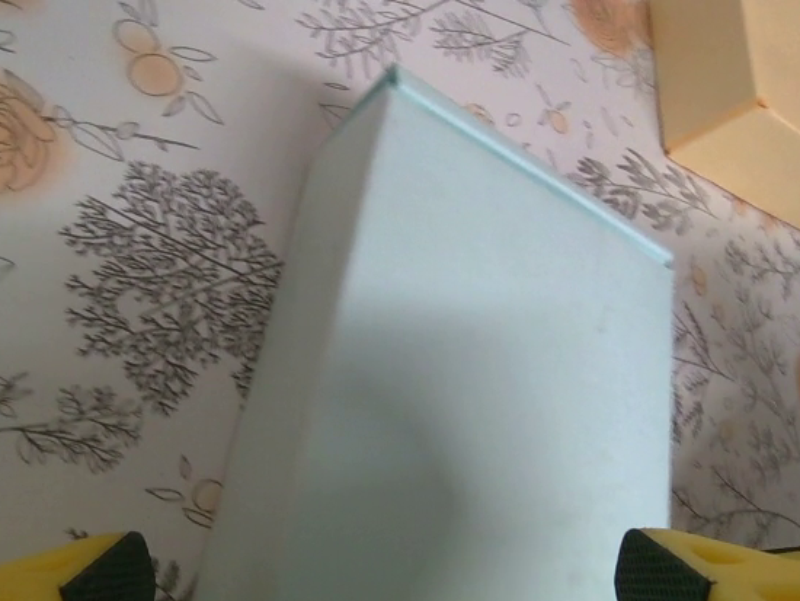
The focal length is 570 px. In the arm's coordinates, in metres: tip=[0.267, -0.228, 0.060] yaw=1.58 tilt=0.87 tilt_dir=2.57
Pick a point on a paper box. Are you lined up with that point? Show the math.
Paper box: at (450, 454)
Going straight down, the gripper lands at: (365, 554)
Gap right in the picture ≈ 0.019 m
Gap up in the picture ≈ 0.018 m
Picture right, in the arm's axes = (cos(yaw), sin(yaw)) = (cos(1.58), sin(1.58)) = (-0.009, 1.000)
Picture up, in the arm's axes = (-sin(yaw), cos(yaw)) = (-1.000, -0.009)
Move = gap right × picture right + gap up × picture up = 0.019 × (-0.009, 1.000) + 0.018 × (-1.000, -0.009) = (-0.018, 0.019) m
New position = tip + move = (0.267, -0.228) + (-0.018, 0.019) = (0.249, -0.209) m
Distance to move = √((-0.018)² + 0.019²) = 0.026 m
Lined up (within 0.02 m)? 0.026 ≥ 0.02, so no
